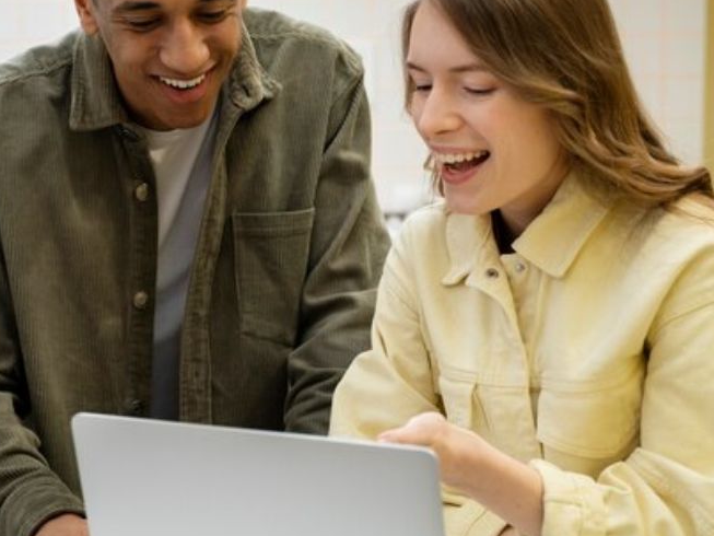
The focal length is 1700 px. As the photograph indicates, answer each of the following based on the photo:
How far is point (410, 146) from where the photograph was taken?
3.80m

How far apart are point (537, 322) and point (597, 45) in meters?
0.24

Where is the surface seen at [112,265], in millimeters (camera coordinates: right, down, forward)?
(-276, -3, 1902)

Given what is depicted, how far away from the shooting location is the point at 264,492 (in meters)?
1.21

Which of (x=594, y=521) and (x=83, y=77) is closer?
(x=594, y=521)

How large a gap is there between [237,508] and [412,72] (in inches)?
18.2

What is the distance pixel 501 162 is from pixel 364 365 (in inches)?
10.2

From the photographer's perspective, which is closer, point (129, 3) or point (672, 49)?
point (129, 3)

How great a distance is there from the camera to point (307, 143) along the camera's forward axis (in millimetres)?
1944

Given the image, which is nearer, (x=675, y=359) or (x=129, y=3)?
(x=675, y=359)

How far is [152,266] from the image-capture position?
1.91 m

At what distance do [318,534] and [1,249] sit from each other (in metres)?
0.79

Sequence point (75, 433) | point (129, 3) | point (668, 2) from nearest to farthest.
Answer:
point (75, 433)
point (129, 3)
point (668, 2)

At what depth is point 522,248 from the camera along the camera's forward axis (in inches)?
57.8

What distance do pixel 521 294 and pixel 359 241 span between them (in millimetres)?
510

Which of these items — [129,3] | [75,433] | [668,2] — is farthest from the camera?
[668,2]

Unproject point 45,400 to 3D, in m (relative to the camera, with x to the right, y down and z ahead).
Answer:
(-0.35, 0.15, 1.87)

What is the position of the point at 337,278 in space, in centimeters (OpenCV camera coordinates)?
(-2, 1, 195)

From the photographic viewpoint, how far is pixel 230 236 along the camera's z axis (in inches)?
75.7

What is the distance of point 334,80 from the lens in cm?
197

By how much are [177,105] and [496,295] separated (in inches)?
18.6

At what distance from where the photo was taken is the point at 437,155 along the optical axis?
1.48m

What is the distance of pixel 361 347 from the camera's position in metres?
1.89
